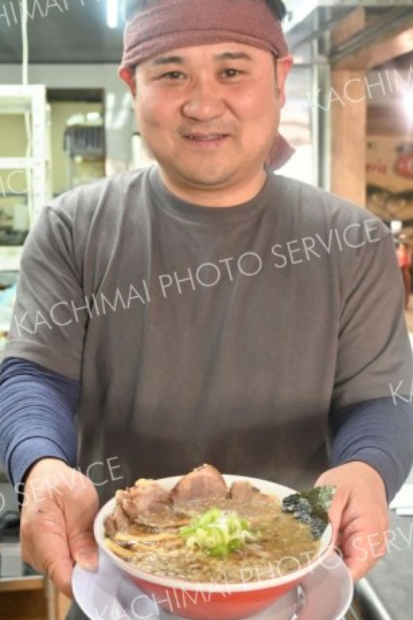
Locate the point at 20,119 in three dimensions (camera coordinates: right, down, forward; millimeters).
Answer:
(-1530, -1575, 6449)

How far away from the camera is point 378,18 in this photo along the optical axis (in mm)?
2518

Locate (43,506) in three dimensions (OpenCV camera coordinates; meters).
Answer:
(-0.21, 0.25, 1.01)

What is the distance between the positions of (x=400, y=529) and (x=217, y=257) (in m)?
0.67

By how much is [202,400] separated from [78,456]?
0.24m

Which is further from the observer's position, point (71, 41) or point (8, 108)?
point (71, 41)

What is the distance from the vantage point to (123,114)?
644 cm

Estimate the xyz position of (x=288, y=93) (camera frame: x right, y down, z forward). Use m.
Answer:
(0.34, -0.91, 3.27)

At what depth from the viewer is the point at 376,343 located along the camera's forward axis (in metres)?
1.26

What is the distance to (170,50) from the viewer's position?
120 cm

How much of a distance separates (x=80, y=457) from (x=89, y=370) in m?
0.16

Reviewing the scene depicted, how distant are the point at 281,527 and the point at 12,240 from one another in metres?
5.22

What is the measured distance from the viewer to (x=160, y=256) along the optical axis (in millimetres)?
1294

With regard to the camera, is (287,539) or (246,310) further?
(246,310)

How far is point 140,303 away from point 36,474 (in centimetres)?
34

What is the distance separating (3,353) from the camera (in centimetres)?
125

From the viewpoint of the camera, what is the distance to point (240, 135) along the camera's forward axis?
1.22m

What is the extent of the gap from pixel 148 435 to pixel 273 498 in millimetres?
268

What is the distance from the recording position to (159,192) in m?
1.34

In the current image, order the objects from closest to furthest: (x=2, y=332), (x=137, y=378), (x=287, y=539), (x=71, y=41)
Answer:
(x=287, y=539) → (x=137, y=378) → (x=2, y=332) → (x=71, y=41)

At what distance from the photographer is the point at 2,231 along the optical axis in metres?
6.31

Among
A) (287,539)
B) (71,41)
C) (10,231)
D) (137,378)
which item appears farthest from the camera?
(10,231)

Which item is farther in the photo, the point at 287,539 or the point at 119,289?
the point at 119,289
